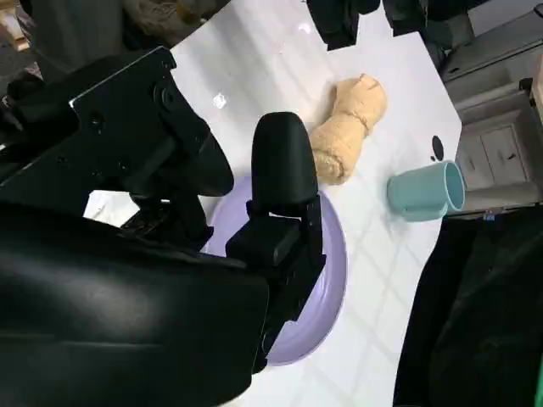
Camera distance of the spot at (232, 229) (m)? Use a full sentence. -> Judging by eye, the spot at (232, 229) is 0.324m from the camera.
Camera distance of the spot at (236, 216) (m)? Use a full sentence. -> Judging by eye, the spot at (236, 216) is 0.330m from the camera.
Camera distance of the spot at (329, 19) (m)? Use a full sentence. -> Judging by eye, the spot at (329, 19) is 0.279m from the camera.
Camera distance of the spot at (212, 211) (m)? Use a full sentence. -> Judging by eye, the spot at (212, 211) is 0.311m from the camera.
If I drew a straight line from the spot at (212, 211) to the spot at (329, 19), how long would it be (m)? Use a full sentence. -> A straight line from the spot at (212, 211) to the spot at (329, 19) would be 0.197m long.
